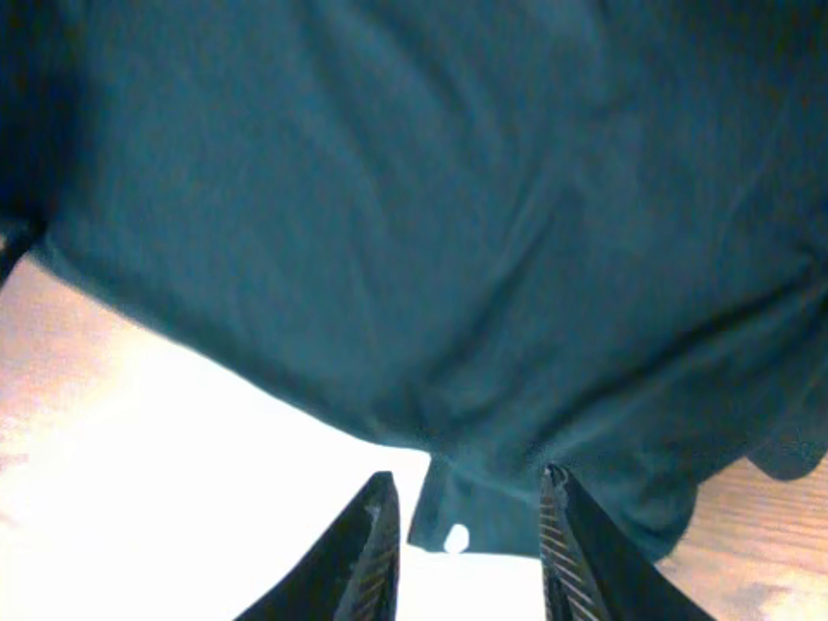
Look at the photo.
Along the gripper's forward direction, how far do the fingertips have left to the garment near (x=571, y=233) (m)? 0.251 m
Hey, is the hand aimed at the garment near (x=571, y=233) to within about 0.05 m? Reply YES or NO. NO
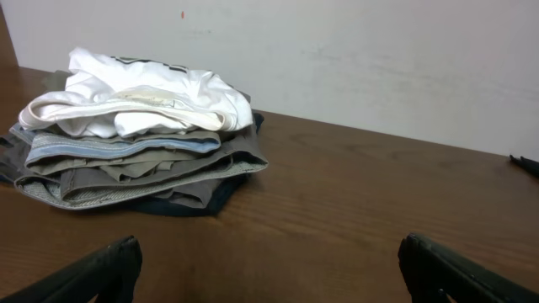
Along the gripper's forward direction, how far do the fingertips have left to the cloth near (x=126, y=98) (m)? 0.229 m
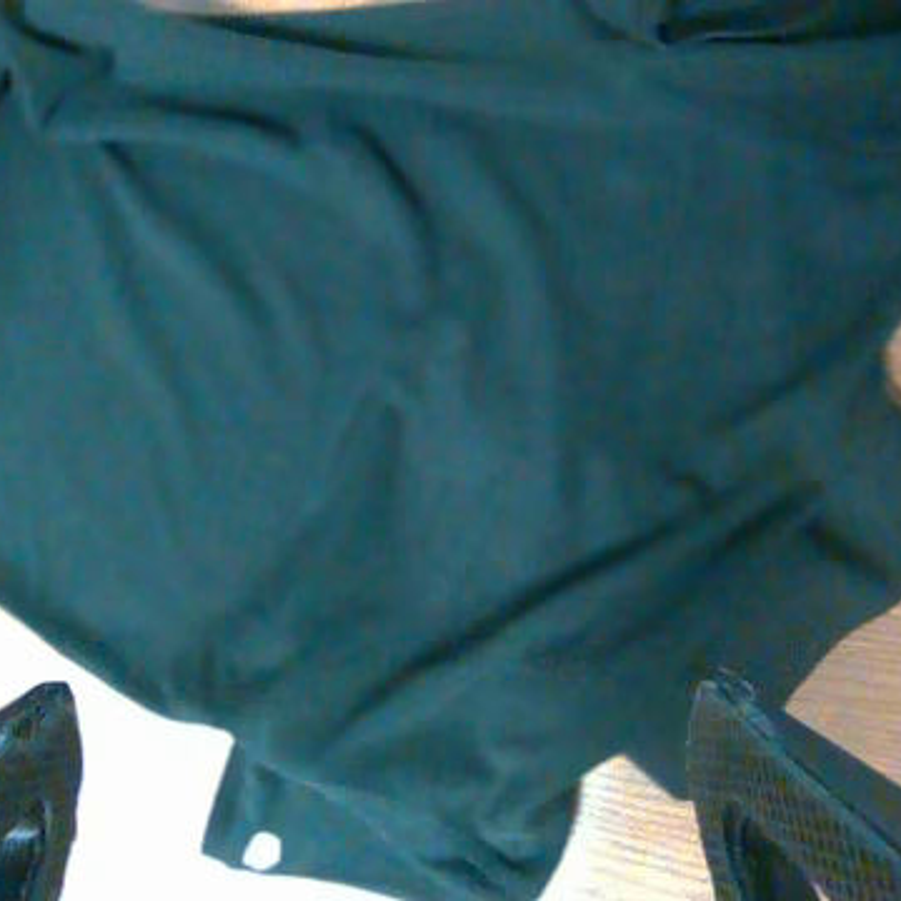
Along the gripper's forward direction, how far do the fingertips have left to the fabric near (x=354, y=321) (m)? 0.323 m
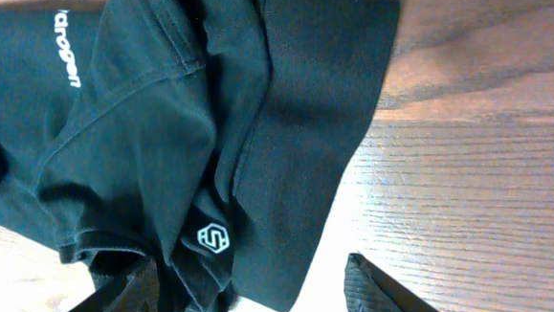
Along the gripper's forward direction, how far do the fingertips have left to the garment near (x=180, y=105) (m)? 0.102 m
